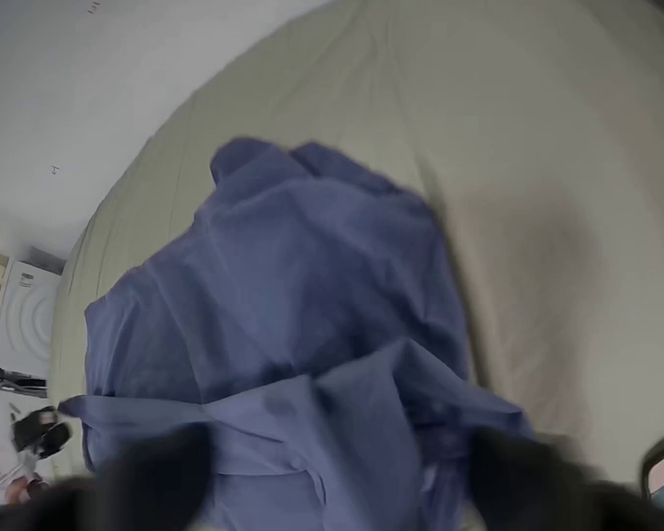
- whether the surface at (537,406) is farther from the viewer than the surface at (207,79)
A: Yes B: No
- B
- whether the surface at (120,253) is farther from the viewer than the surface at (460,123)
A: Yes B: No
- A
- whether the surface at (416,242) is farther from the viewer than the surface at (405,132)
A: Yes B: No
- B
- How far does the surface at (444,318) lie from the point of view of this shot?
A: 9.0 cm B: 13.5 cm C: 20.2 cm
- B
